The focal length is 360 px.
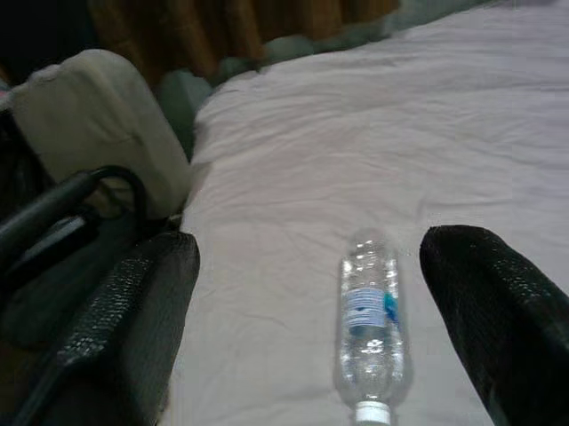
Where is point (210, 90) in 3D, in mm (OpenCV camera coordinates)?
(-208, -329, 969)

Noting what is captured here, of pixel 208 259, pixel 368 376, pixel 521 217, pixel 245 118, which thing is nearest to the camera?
pixel 368 376

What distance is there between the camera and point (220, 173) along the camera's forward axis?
0.68 m

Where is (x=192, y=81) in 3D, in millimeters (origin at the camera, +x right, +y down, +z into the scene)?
(-257, -356, 970)

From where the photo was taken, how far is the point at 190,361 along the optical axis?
416mm

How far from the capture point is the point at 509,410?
0.218ft

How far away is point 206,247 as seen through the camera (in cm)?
54.8

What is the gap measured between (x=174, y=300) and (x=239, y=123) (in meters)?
0.76

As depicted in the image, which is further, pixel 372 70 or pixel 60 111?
pixel 372 70

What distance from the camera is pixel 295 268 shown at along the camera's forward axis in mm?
465

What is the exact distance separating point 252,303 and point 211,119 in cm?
54.7

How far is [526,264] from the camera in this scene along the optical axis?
0.07m

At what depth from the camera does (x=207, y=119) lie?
2.824 feet

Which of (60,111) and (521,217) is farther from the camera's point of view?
(60,111)

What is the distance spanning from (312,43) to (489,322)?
96.7 centimetres

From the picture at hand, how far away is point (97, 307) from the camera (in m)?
0.06

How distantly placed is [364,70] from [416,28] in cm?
22.8

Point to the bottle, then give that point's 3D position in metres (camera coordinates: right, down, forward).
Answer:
(370, 328), at (0.078, 0.110, 0.339)
